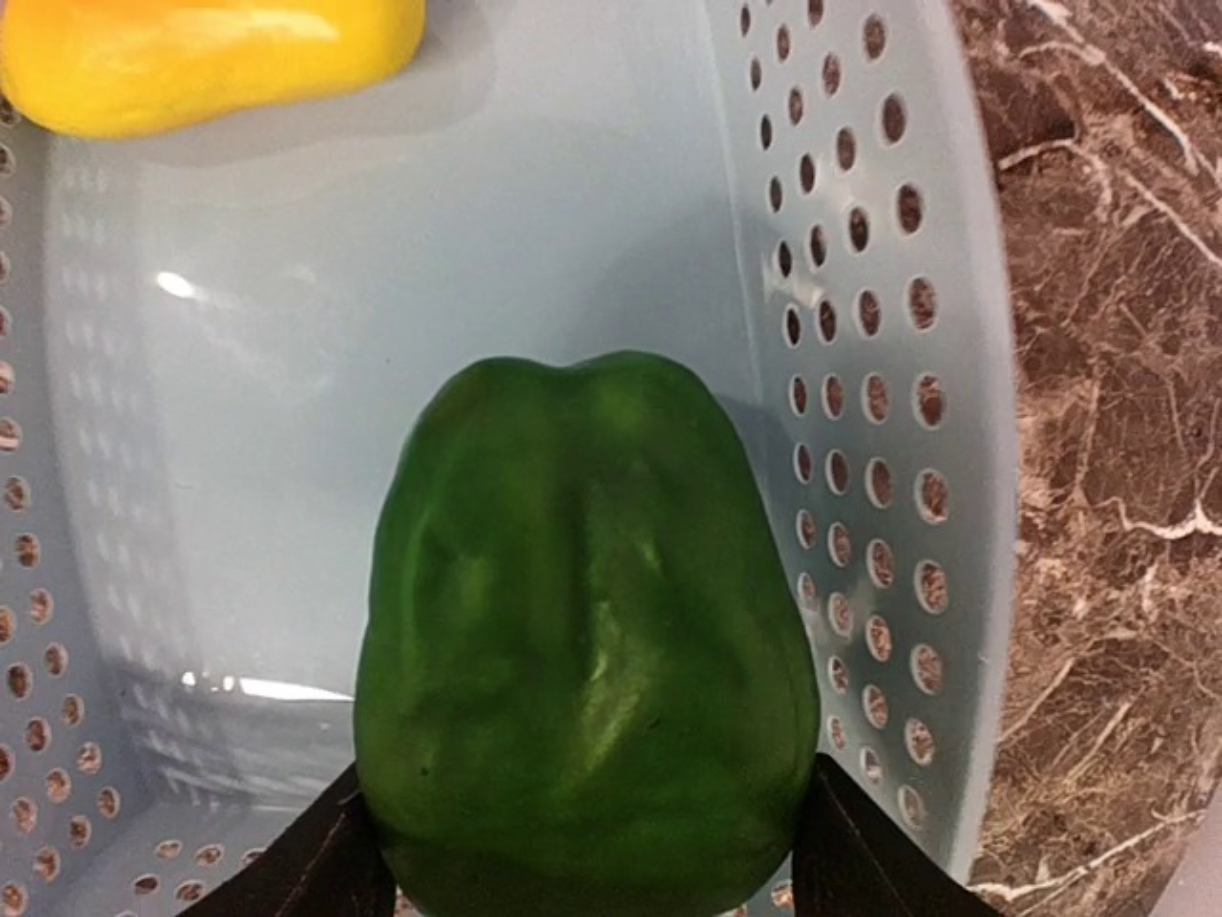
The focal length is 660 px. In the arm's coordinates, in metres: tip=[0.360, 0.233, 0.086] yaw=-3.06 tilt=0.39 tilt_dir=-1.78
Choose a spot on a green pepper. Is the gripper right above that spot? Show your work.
Green pepper: pixel (587, 702)
Spot straight below the gripper: (595, 791)
Error right in the image ≈ -0.003 m
Error up in the image ≈ 0.025 m
Image right, in the arm's axes = (cos(yaw), sin(yaw)) = (cos(-3.06), sin(-3.06)) = (-0.997, -0.082)
Image up, in the arm's axes = (-sin(yaw), cos(yaw)) = (0.082, -0.997)
Move = error right × image right + error up × image up = -0.003 × (-0.997, -0.082) + 0.025 × (0.082, -0.997) = (0.005, -0.025) m
Target = tip + move = (0.360, 0.233) + (0.005, -0.025) = (0.365, 0.208) m
Distance to move = √(0.005² + (-0.025)²) = 0.025 m
Lined up (within 0.02 m)? 0.025 ≥ 0.02, so no
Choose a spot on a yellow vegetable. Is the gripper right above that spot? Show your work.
Yellow vegetable: pixel (90, 67)
Spot straight below the gripper: (595, 791)
Error right in the image ≈ -0.103 m
Error up in the image ≈ 0.135 m
Image right, in the arm's axes = (cos(yaw), sin(yaw)) = (cos(-3.06), sin(-3.06)) = (-0.997, -0.082)
Image up, in the arm's axes = (-sin(yaw), cos(yaw)) = (0.082, -0.997)
Move = error right × image right + error up × image up = -0.103 × (-0.997, -0.082) + 0.135 × (0.082, -0.997) = (0.114, -0.126) m
Target = tip + move = (0.360, 0.233) + (0.114, -0.126) = (0.474, 0.107) m
Distance to move = √(0.114² + (-0.126)²) = 0.170 m
Lined up (within 0.02 m)? 0.170 ≥ 0.02, so no
